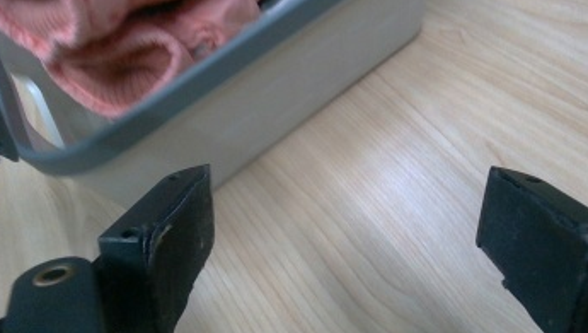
Question: Is the surface at (355,210) more remote from the camera than the surface at (435,280)? Reply YES or NO.
Answer: YES

Question: What's the depth to the cloth at (125,29) (centimeters)? No need to be exact.
Answer: ~19 cm

Question: At what distance from the camera does the surface at (287,52) appear (centimeters)? No need to be exact.
Answer: ~20 cm

Question: Report the depth value at the surface at (331,7). [centimeters] No need to be exact.
Answer: ~19 cm

Question: Next, the distance between the cloth at (125,29) and the surface at (454,320). [centimeters] No need to be exact.
Answer: ~22 cm

Question: I need the actual distance from the surface at (435,280) to the surface at (566,168), not the on-screen one. [centimeters] No need to be exact.
Answer: ~10 cm

Question: Has the surface at (437,260) got more than 50 cm of space between it and the camera? Reply YES or NO.
Answer: NO

Question: distance the surface at (331,7) and the surface at (355,210)
[centimeters] No need to be exact.
Answer: ~11 cm

